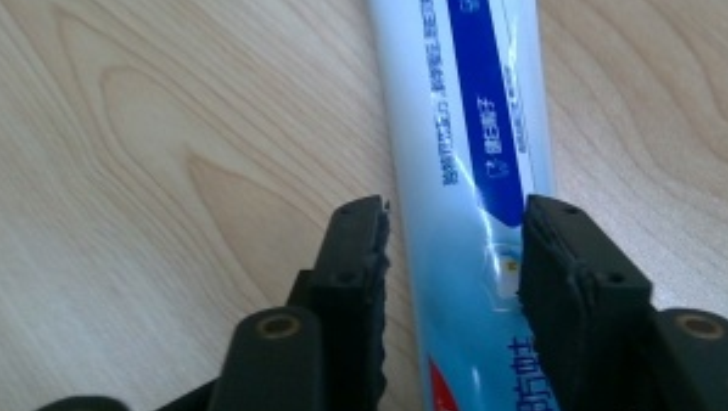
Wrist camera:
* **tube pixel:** (466,100)
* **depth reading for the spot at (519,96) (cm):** 14
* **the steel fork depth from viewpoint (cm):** not found
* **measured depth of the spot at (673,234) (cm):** 14
